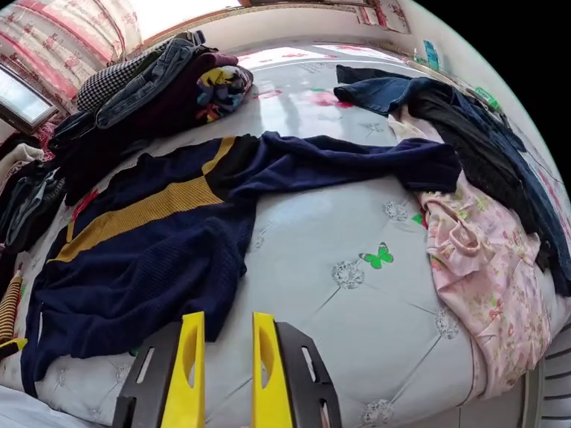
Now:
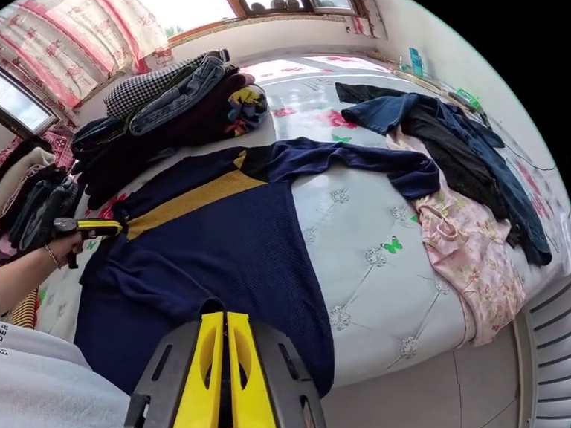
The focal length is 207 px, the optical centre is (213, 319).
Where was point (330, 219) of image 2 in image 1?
[291, 217]
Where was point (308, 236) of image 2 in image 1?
[256, 241]
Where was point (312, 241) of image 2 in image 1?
[260, 247]
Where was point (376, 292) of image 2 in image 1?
[339, 328]
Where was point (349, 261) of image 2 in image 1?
[307, 278]
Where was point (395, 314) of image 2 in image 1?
[363, 365]
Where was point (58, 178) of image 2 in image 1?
[40, 174]
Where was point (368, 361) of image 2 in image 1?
hidden
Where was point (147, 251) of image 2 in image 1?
[96, 256]
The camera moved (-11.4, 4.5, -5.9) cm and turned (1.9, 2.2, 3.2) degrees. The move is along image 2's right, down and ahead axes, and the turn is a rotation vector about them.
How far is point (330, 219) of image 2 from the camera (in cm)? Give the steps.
Match in image 1: (291, 217)
Lens distortion: too large to triangulate
Estimated depth ≈ 28.6 cm
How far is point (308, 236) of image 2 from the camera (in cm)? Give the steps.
Match in image 1: (256, 241)
Lens distortion: too large to triangulate
Estimated depth ≈ 29.4 cm
